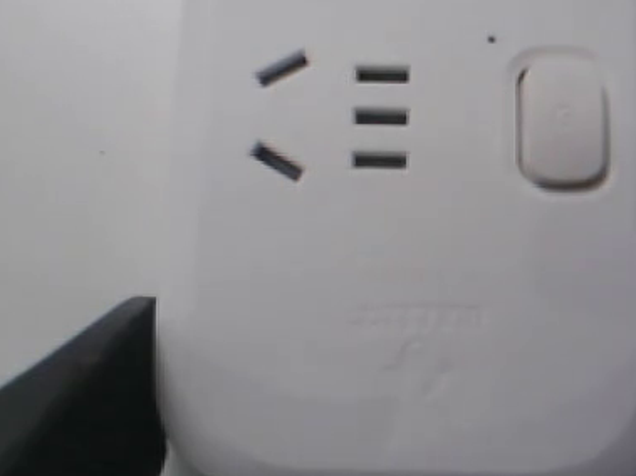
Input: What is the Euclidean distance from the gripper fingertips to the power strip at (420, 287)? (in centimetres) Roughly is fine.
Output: 2 cm
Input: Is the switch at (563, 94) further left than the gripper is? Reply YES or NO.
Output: NO
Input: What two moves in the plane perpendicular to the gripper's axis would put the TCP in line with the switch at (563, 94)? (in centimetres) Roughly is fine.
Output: right 2 cm, then up 4 cm
